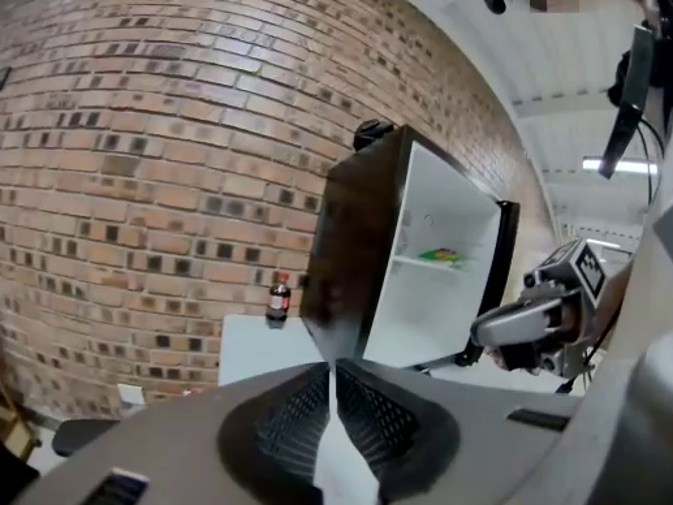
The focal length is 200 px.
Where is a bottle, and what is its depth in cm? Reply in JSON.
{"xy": [279, 294], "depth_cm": 48.9}
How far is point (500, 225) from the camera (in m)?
0.43
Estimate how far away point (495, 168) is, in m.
1.06
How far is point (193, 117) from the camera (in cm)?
38.0
